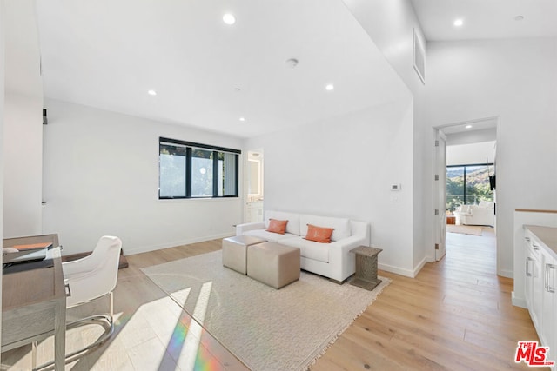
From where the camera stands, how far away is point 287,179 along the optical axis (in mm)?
5055

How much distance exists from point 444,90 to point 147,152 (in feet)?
17.8

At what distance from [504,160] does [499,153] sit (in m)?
0.12

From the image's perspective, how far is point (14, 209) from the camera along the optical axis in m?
2.50

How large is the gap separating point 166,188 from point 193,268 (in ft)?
6.86

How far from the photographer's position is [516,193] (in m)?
3.25

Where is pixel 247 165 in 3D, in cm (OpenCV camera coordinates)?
(-83, -54, 622)

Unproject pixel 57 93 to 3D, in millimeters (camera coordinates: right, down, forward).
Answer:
(-3212, -1343, 3369)

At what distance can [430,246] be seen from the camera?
3.98 meters

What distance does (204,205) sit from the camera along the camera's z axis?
5.43m

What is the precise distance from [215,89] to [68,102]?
2543 millimetres

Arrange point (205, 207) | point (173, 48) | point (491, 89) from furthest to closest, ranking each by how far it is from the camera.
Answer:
point (205, 207)
point (491, 89)
point (173, 48)

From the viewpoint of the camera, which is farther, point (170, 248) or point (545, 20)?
point (170, 248)

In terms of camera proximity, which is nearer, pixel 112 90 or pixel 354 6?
pixel 354 6

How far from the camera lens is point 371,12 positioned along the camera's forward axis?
2033 millimetres

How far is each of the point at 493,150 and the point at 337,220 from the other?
7624 mm

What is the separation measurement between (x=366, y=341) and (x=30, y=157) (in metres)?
4.04

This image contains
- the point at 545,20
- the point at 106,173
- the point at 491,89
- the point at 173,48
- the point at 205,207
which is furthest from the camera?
the point at 205,207

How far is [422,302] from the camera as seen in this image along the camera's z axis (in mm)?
2594

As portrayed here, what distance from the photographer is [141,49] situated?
2305mm

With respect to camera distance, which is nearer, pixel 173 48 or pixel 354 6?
pixel 354 6

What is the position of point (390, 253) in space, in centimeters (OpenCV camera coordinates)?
(170, 103, 352)

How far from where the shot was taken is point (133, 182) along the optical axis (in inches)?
172
